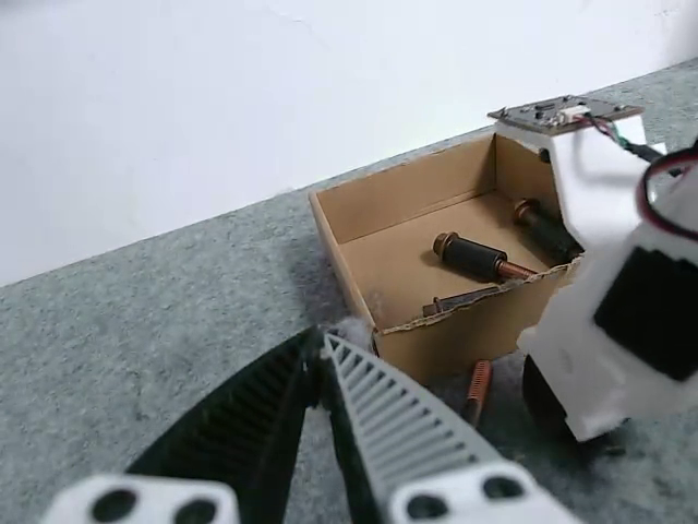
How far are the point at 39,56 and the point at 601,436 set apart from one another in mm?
435

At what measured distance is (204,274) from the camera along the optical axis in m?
0.39

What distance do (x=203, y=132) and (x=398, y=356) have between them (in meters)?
0.29

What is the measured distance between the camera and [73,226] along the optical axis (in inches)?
17.50

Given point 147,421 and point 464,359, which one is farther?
point 147,421

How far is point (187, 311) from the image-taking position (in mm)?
357

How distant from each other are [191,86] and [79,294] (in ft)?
0.64

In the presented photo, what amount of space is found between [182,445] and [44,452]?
0.25 m

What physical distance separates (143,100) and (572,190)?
1.150ft

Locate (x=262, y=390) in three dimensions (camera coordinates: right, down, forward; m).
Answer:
(-0.018, 0.027, 0.104)

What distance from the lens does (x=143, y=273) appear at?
41.6 centimetres

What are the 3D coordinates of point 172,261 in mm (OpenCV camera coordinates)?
(-150, -1, 419)

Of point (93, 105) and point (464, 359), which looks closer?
point (464, 359)

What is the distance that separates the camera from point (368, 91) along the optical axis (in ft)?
1.45

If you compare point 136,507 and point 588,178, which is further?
point 588,178

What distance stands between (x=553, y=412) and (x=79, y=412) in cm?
27.0

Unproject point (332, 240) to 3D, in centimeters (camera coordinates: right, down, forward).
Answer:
(-1.0, -1.3, 28.9)

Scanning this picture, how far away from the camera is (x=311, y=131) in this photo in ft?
1.47

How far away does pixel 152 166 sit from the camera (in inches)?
17.00

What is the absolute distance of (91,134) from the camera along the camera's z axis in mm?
405

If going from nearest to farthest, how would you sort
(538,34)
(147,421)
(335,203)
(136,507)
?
(136,507) < (147,421) < (335,203) < (538,34)

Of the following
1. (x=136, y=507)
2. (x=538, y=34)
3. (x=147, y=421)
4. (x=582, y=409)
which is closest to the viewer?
(x=136, y=507)

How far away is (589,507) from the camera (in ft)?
0.62
